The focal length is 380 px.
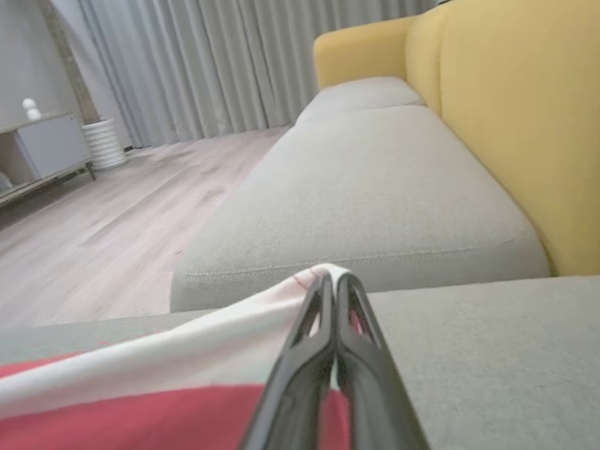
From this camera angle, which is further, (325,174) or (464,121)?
(464,121)

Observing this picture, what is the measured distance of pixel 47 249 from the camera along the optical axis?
1.809 m

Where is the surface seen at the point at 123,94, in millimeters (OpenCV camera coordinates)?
(-1601, -1182, 3714)

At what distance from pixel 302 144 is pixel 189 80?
2908mm

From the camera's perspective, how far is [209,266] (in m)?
0.581

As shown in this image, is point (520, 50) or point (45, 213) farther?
point (45, 213)

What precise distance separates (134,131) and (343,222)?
3.743 m

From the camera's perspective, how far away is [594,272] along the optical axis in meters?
0.437

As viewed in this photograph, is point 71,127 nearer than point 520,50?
No

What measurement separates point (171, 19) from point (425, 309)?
3744 millimetres

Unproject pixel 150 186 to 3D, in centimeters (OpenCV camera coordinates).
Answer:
(-92.4, -23.6, 249.0)

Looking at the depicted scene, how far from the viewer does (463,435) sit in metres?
0.209

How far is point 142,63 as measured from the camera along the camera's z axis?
11.766 feet

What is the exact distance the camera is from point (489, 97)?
0.777 meters

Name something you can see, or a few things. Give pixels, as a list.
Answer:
- shorts (68, 444)

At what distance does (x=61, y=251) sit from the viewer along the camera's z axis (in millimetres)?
1757

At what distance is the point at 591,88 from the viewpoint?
15.94 inches

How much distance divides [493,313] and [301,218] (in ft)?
1.169
